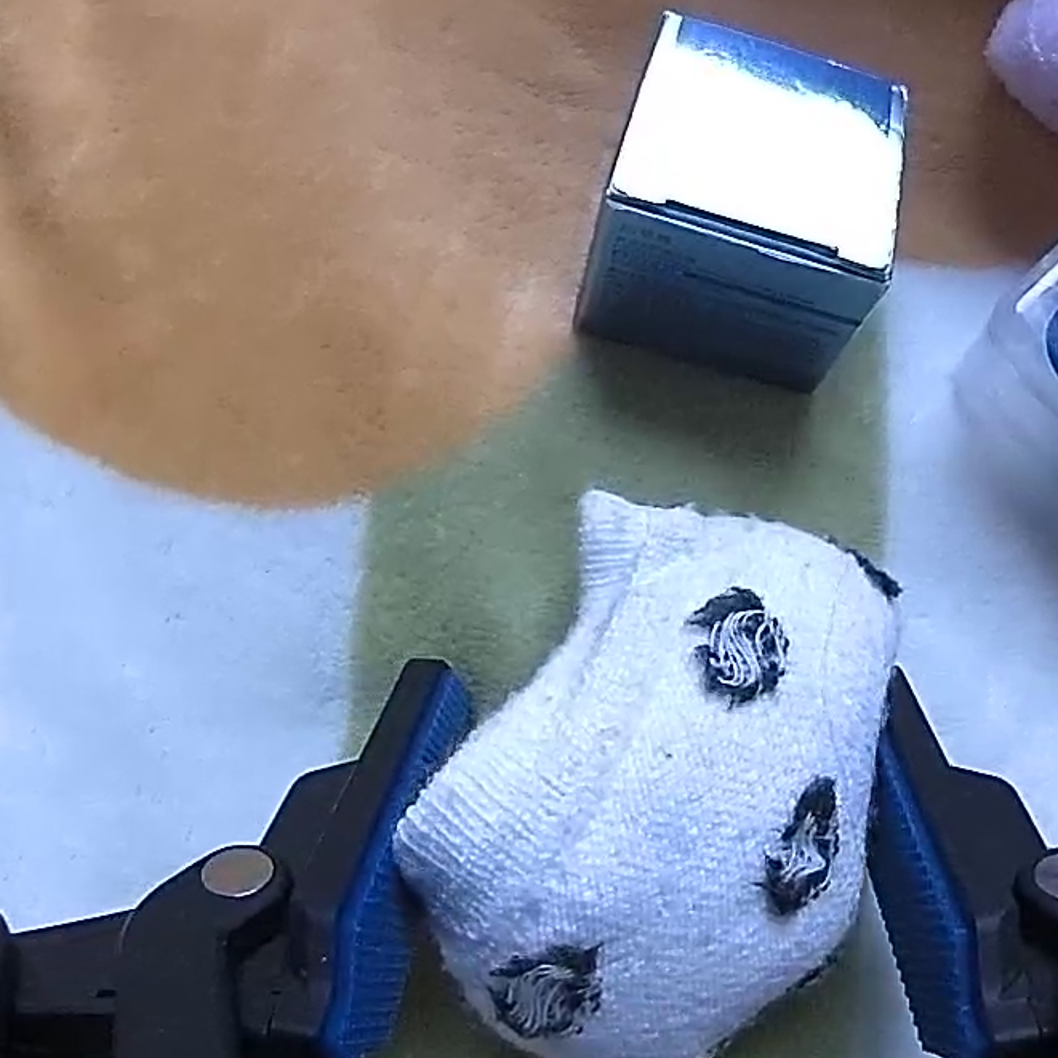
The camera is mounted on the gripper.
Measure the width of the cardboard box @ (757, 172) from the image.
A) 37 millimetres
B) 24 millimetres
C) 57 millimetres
A)

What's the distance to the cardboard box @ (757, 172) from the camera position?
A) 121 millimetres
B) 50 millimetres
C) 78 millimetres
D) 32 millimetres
A)

